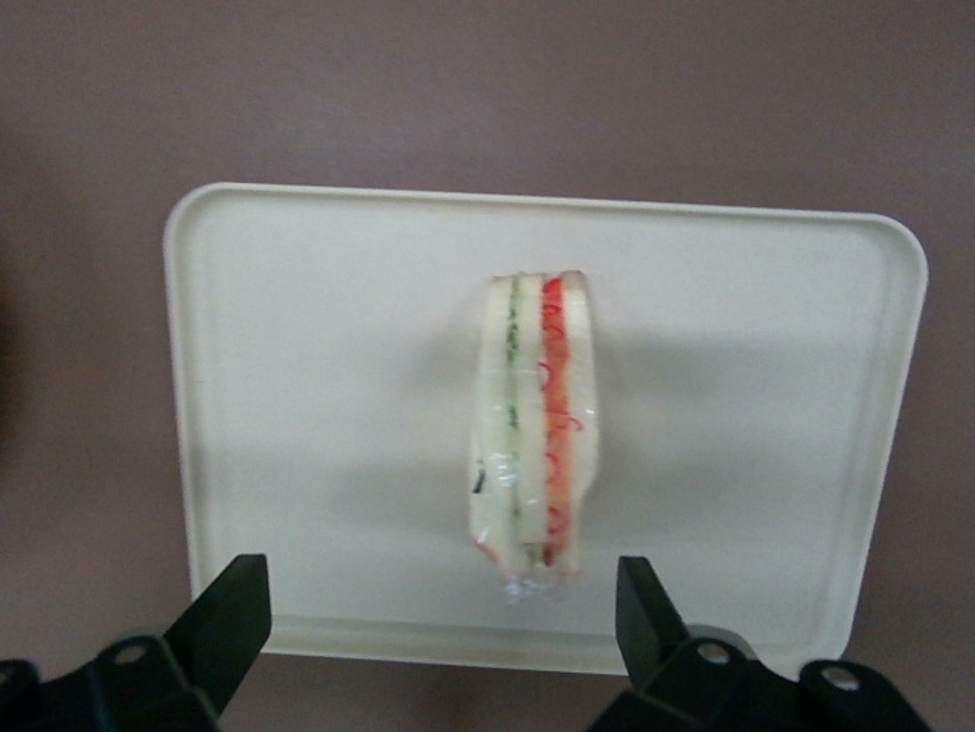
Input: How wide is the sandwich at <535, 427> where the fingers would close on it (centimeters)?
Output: 5.9 cm.
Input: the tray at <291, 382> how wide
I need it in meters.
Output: 0.272 m.
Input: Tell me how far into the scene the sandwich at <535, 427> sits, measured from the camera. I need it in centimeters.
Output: 25.4 cm.
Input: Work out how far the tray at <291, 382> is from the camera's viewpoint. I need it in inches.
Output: 12.5 in.
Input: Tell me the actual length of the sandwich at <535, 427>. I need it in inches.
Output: 5.9 in.
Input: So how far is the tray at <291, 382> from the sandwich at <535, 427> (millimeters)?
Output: 143 mm.
